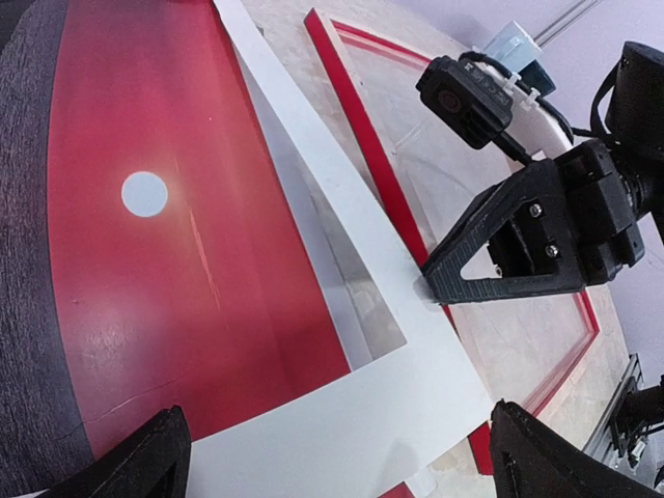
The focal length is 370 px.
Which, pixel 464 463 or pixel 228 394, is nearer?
pixel 228 394

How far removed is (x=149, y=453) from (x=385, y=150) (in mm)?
245

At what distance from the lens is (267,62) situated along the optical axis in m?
0.240

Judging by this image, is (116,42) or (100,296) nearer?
(100,296)

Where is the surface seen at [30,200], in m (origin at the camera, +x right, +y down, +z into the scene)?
(-0.140, -0.023, 0.129)

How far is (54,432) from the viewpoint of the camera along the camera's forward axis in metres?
0.101

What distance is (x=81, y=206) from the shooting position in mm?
143

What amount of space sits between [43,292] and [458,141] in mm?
407

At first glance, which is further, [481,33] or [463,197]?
[481,33]

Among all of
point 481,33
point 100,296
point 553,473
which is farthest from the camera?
point 481,33

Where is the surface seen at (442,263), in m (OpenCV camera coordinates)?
(0.048, 0.006, 0.157)

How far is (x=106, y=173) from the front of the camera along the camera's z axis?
156 mm

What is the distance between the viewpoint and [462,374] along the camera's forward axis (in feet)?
0.507

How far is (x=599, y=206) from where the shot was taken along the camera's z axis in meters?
0.142

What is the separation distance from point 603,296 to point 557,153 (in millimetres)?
507

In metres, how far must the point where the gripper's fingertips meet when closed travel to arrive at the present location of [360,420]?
0.041

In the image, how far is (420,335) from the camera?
6.09 inches

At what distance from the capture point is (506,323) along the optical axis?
29.9cm

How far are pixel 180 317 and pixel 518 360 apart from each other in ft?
0.910

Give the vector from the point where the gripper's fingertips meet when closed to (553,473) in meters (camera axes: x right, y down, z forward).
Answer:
(0.046, -0.003, -0.036)

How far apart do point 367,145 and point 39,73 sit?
23.7cm

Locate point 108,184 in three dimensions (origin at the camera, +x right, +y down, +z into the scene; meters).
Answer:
(-0.110, -0.032, 0.155)

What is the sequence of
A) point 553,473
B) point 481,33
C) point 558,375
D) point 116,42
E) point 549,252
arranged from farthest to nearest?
point 481,33, point 558,375, point 116,42, point 549,252, point 553,473

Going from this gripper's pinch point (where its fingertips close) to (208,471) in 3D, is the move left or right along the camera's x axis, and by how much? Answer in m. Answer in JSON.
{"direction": "left", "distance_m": 0.041}

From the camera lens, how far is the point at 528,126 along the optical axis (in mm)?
179

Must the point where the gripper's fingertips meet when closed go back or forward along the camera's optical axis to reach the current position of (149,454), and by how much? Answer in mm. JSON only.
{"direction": "back", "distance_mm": 23}

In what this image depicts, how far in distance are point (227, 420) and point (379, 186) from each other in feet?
0.633
